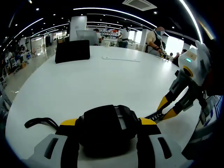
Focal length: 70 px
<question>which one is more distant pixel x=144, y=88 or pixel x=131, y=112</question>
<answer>Pixel x=144, y=88</answer>
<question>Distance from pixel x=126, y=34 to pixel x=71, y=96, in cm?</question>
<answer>~271.4 cm</answer>
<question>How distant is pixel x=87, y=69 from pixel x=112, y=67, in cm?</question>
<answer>~12.7 cm</answer>
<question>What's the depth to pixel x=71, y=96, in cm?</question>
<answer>~18.8 cm</answer>
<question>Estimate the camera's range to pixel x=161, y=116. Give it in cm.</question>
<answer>~15.1 cm</answer>
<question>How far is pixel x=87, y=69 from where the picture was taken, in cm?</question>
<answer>~32.5 cm</answer>
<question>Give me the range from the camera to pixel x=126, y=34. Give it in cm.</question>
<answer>~210.7 cm</answer>
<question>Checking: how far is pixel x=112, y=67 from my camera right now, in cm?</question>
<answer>~37.2 cm</answer>
